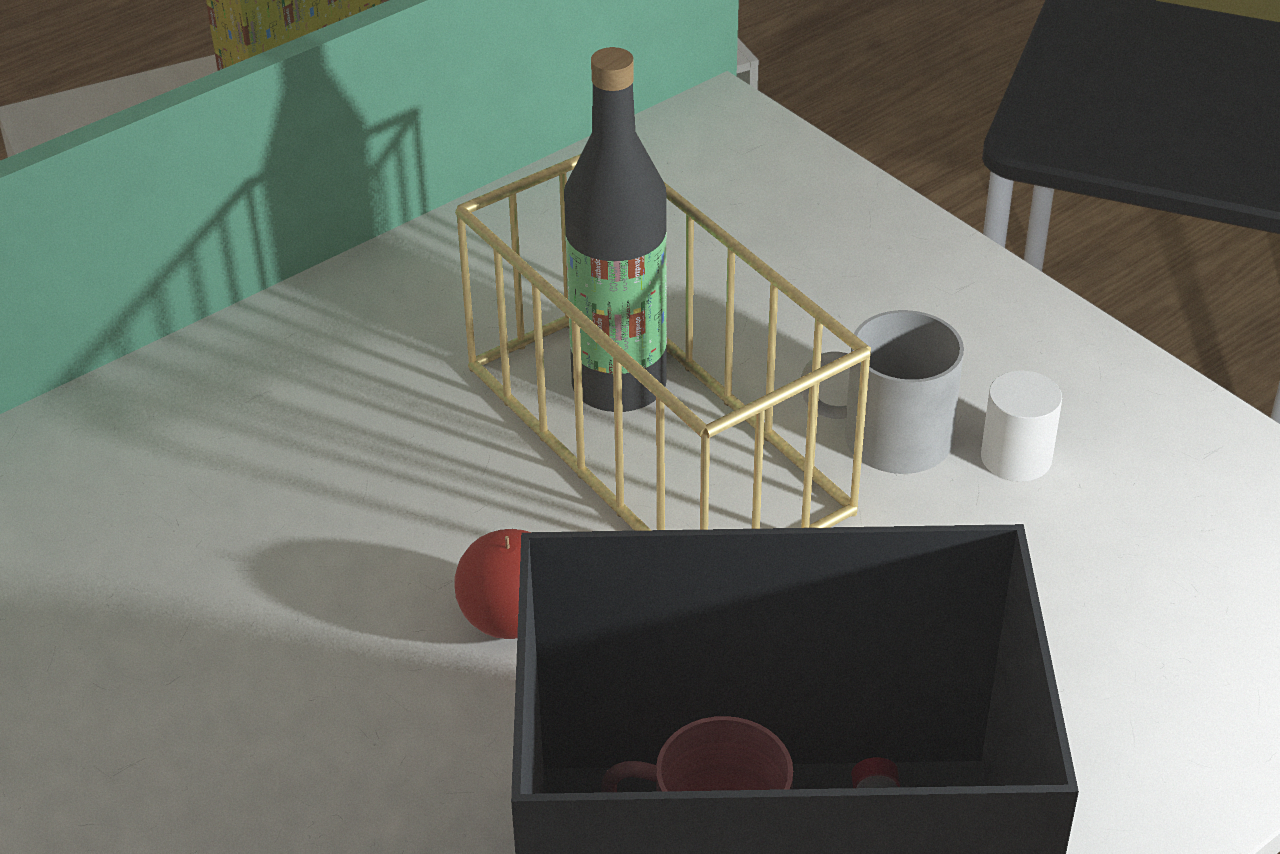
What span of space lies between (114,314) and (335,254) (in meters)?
0.210

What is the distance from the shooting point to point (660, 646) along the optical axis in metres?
1.345

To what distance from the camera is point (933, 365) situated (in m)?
1.655

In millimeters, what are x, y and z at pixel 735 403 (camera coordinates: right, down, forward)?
(75, -18, 1681)

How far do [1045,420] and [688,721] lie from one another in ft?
1.262

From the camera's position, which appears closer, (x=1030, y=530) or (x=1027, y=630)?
(x=1027, y=630)

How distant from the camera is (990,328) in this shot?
176.1cm

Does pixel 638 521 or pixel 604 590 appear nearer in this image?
pixel 604 590

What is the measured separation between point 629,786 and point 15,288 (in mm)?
624

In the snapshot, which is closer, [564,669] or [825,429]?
[564,669]

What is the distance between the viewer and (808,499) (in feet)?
5.090

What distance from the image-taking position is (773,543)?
4.215 ft

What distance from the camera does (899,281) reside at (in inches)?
71.18

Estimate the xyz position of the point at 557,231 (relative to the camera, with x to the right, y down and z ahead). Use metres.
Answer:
(-0.072, -0.170, 1.864)

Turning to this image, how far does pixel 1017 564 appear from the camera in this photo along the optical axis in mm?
1280

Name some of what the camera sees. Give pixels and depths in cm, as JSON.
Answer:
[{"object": "mug", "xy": [902, 407], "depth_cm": 159.0}, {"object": "bottle", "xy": [617, 241], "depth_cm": 157.7}]

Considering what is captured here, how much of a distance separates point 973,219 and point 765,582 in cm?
197.8

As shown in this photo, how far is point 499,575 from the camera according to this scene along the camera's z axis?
146.8 cm
